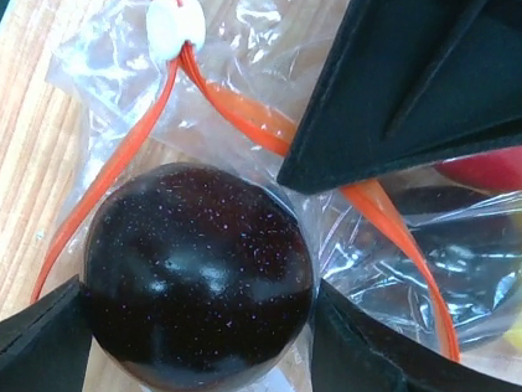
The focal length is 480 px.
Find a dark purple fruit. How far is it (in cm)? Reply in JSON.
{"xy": [201, 282], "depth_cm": 11.6}
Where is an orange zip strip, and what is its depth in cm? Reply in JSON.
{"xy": [264, 124], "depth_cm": 15.0}
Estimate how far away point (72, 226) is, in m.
0.175
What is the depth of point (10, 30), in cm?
16.7
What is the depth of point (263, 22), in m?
0.189
